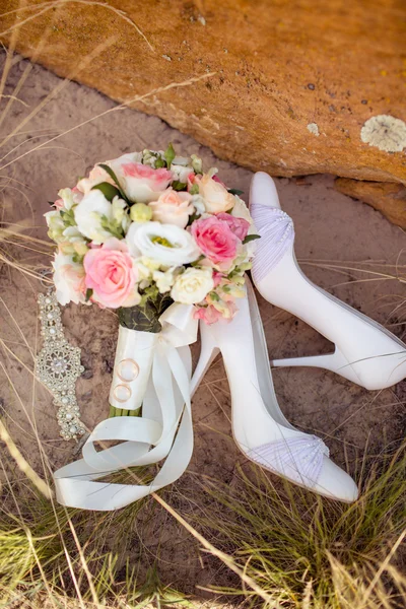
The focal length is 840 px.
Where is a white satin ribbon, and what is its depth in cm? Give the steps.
Pixel: (143, 429)
Edge pixels: (94, 509), (192, 308)
Size in pixels = sqrt((192 - 94)^2 + (509 - 308)^2) = 224 px
Actual size: about 22.7 cm
Depth = focal length * actual size / size in pixels = 840 * 22.7 / 224 = 85.1 cm
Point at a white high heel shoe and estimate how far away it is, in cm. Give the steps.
Pixel: (264, 407)
Edge pixels: (215, 324), (343, 500)
Size in pixels = sqrt((343 - 215)^2 + (500 - 324)^2) = 218 px
Actual size: about 22.1 cm
Depth = focal length * actual size / size in pixels = 840 * 22.1 / 218 = 85.2 cm
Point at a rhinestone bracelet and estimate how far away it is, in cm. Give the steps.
Pixel: (59, 366)
Edge pixels: (46, 294), (72, 437)
Size in pixels = sqrt((72 - 46)^2 + (437 - 294)^2) = 145 px
Actual size: about 15.9 cm
Depth = focal length * actual size / size in pixels = 840 * 15.9 / 145 = 92.1 cm
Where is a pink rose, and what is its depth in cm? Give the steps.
Pixel: (112, 274)
Edge pixels: (103, 245), (121, 306)
Size in pixels = sqrt((121 - 103)^2 + (306 - 245)^2) = 64 px
Actual size: about 5.2 cm
Depth = focal length * actual size / size in pixels = 840 * 5.2 / 64 = 68.2 cm
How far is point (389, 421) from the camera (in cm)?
90.2
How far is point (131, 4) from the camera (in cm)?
80.0
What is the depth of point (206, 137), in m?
0.924
